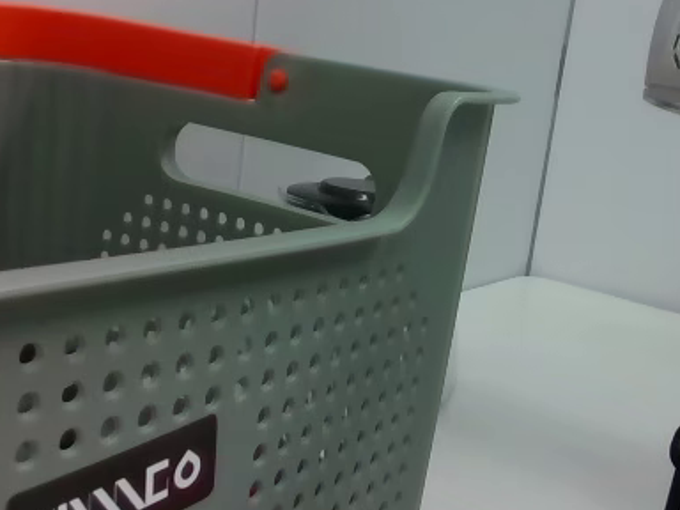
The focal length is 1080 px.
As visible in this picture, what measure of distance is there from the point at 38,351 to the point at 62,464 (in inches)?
1.08

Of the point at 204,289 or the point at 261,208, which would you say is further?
the point at 261,208

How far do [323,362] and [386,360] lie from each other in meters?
0.04

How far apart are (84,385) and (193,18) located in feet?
1.26

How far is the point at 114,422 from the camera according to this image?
0.778 feet

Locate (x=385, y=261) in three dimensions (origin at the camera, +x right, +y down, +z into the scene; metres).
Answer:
(0.013, 0.002, 0.311)

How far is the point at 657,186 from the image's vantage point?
0.87m

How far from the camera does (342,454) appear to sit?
12.58 inches

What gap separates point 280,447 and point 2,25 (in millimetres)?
277

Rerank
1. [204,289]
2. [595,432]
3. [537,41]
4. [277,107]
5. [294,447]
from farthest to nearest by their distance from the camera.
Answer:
[537,41] > [595,432] > [277,107] > [294,447] > [204,289]

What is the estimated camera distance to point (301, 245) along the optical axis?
0.26m

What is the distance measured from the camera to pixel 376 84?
407 mm

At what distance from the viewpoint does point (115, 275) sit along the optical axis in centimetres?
21.8

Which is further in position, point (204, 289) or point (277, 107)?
point (277, 107)

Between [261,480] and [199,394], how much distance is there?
0.04 meters

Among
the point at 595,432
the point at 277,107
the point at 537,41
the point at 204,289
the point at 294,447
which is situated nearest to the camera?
the point at 204,289

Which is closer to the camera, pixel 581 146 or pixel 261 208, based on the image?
pixel 261 208

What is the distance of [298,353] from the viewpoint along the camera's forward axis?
0.28 m

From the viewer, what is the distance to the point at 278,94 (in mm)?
443

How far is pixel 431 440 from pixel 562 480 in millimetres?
185

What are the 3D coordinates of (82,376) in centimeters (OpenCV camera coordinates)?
(-5.2, 2.5, 22.7)

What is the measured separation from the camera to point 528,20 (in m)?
0.84

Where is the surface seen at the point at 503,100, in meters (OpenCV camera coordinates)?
(0.051, -0.049, 0.334)
